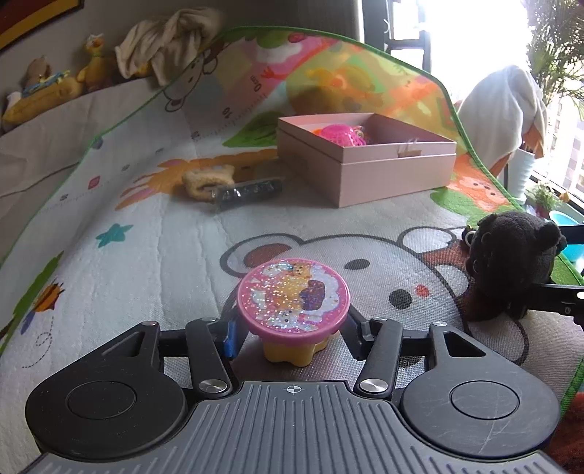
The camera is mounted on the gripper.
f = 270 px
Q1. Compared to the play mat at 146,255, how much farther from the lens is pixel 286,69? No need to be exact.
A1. 30 centimetres.

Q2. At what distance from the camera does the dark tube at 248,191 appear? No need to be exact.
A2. 29 centimetres.

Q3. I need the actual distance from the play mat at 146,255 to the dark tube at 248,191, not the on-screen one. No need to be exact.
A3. 13 centimetres.

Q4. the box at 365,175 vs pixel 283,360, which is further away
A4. The box at 365,175.

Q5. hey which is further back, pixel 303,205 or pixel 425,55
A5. Pixel 425,55.

